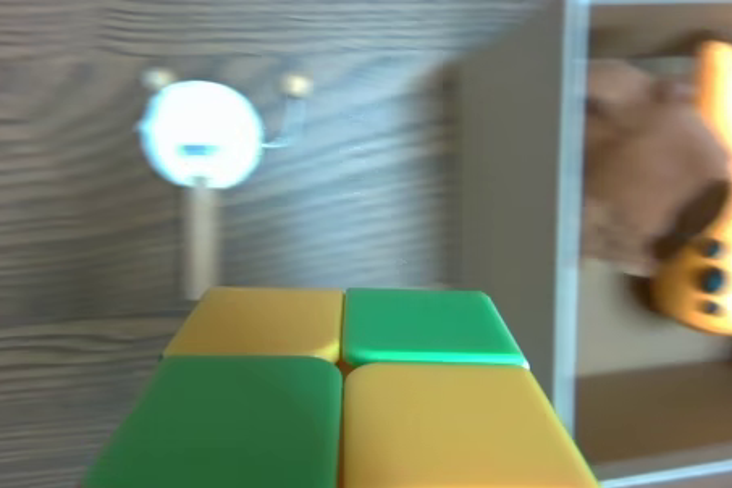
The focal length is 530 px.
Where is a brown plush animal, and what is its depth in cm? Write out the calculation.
Location: (653, 152)
Edge pixels: (652, 272), (658, 80)
Apparent size = sqrt((658 - 652)^2 + (272 - 80)^2) = 192 px
Actual size: about 7.1 cm
Distance from the camera = focal length * actual size / apparent size = 530 * 7.1 / 192 = 19.6 cm
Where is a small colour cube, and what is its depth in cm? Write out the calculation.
Location: (406, 323)
Edge pixels: (344, 328), (506, 328)
Apparent size = 506 - 344 = 162 px
Actual size: about 2.4 cm
Distance from the camera = focal length * actual size / apparent size = 530 * 2.4 / 162 = 7.9 cm
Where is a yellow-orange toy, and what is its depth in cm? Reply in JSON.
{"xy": [724, 285], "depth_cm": 25.1}
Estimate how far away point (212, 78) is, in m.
0.25
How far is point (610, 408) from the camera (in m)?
0.28
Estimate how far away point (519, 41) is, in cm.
20.6
